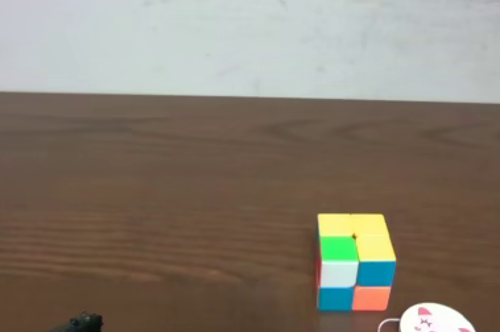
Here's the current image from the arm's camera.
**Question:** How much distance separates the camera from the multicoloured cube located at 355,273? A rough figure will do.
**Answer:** 28 centimeters.

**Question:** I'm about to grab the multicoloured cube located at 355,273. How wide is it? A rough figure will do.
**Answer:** 5 centimeters.

